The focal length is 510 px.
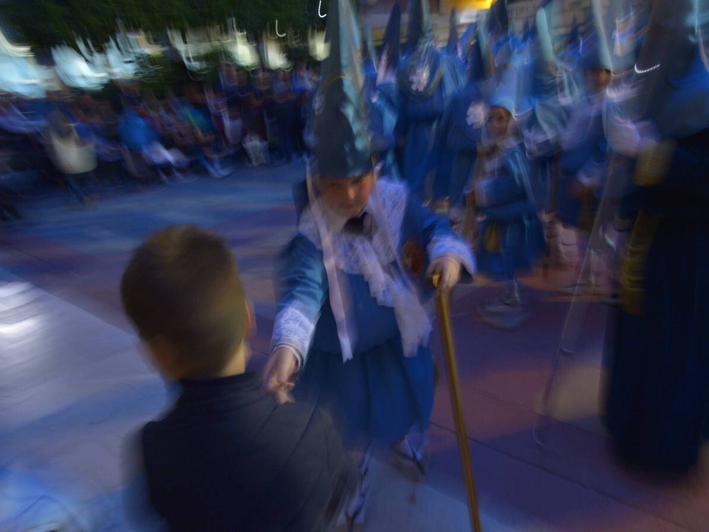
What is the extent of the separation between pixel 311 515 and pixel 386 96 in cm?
497

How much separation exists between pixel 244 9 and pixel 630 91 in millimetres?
15585

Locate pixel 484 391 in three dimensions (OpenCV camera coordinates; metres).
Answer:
(0.75, 0.72, 2.95)

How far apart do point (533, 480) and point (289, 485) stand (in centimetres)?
169

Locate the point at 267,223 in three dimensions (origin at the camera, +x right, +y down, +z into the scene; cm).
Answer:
(-109, -53, 650)

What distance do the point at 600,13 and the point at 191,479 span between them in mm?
3104

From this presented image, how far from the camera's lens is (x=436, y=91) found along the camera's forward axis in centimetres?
511

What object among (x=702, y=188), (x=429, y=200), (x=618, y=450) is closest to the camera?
(x=702, y=188)

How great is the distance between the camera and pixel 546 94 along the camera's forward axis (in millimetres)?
4255

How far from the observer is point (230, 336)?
3.34 ft

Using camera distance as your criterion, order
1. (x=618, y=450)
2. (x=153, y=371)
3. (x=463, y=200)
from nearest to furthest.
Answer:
(x=618, y=450), (x=153, y=371), (x=463, y=200)

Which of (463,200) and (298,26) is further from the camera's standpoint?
(298,26)

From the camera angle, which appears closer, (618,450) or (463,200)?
(618,450)

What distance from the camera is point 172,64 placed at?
520 inches

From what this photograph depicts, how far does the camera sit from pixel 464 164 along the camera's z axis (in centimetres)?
443

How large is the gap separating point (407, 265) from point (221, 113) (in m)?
9.82

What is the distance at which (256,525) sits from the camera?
0.96 metres

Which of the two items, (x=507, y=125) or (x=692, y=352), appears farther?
(x=507, y=125)

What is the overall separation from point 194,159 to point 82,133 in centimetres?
199

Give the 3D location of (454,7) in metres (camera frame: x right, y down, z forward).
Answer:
(1.49, -3.88, 7.71)

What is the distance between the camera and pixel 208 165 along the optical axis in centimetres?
1012

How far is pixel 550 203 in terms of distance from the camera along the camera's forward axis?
4.06m

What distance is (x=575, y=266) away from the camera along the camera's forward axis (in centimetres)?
446
